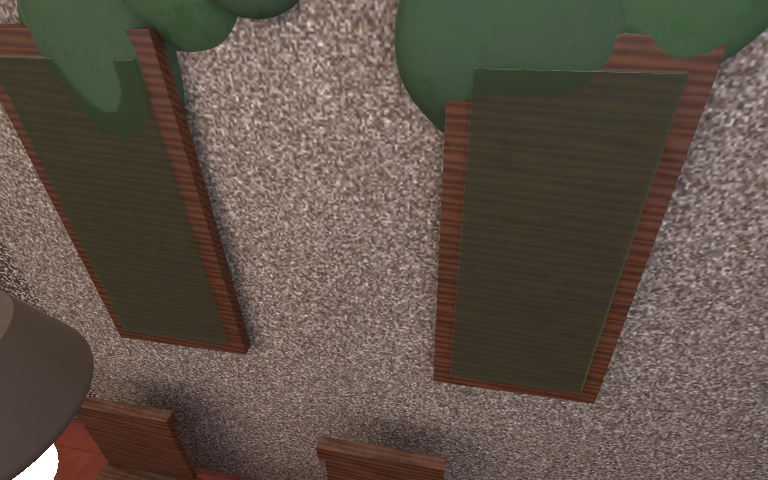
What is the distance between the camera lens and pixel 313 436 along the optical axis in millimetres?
2252

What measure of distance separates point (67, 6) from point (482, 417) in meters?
1.903

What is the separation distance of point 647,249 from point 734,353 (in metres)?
0.568

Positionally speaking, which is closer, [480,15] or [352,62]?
[480,15]

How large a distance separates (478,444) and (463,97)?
60.45 inches

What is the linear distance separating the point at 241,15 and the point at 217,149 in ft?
1.402

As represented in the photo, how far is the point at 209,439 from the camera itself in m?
2.469

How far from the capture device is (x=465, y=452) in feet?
6.830

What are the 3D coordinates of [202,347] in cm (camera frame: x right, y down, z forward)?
(-72.7, 43.1, 189.4)

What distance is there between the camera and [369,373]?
1894mm

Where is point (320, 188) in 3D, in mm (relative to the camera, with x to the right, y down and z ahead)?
(-192, -155, 1427)

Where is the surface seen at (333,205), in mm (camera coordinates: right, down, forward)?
(-155, -106, 1454)

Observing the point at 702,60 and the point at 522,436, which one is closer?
the point at 702,60

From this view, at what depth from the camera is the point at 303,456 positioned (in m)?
2.380

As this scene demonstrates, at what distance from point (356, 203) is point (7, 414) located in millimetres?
979

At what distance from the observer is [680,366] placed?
5.103ft

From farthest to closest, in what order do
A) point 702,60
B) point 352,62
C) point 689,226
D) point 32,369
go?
point 689,226 → point 352,62 → point 702,60 → point 32,369

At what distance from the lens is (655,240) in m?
1.310

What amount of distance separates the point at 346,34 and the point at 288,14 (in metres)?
0.149

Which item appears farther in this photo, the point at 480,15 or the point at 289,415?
the point at 289,415

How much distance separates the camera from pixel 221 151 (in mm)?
1420

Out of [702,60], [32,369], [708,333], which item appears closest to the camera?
[32,369]

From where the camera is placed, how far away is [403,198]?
139.0 cm
